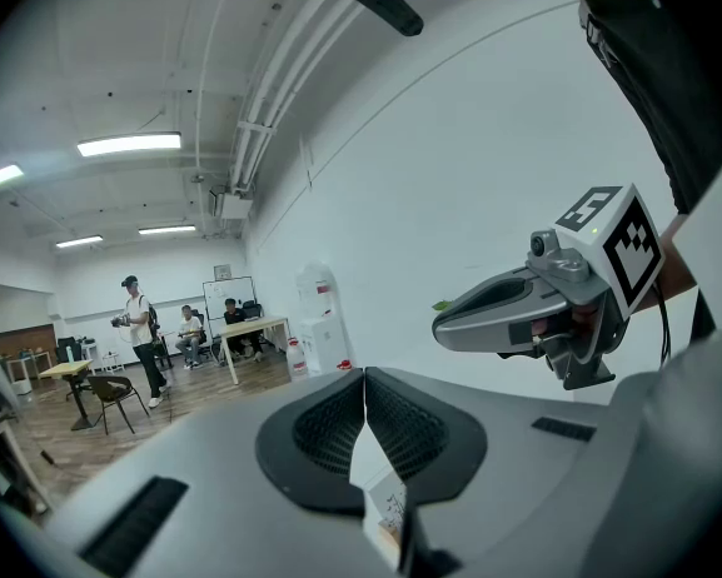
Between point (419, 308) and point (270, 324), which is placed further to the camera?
point (270, 324)

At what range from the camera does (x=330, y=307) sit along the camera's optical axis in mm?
1566

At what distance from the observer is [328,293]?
5.077ft

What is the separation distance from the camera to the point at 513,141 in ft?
1.693

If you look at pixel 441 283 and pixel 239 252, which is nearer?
pixel 441 283

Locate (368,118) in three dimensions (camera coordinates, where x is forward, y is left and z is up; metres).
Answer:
(0.997, -0.051, 1.141)

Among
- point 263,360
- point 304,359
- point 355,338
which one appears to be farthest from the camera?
point 263,360

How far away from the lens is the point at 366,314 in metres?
1.320

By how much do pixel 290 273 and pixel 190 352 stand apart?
8.377 ft

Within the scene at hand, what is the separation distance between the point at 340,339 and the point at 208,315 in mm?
3247

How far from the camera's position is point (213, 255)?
3.696 metres

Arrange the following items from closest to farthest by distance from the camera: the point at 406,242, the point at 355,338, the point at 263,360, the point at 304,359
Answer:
the point at 406,242
the point at 355,338
the point at 304,359
the point at 263,360

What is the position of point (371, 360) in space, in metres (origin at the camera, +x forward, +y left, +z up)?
(1.358, -0.074, -0.532)

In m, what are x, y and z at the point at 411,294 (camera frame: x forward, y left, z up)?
(1.025, -0.275, -0.032)

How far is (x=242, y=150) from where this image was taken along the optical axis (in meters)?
1.498

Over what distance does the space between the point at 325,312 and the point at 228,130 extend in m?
2.652

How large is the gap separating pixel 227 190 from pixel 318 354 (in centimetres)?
275.6

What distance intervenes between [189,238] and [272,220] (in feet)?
9.141

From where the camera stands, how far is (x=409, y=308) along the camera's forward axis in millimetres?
1047

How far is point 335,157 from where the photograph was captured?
4.237ft

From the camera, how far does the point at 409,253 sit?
0.993 m

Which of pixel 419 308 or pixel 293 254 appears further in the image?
pixel 293 254

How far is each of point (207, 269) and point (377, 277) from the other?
169.87 inches
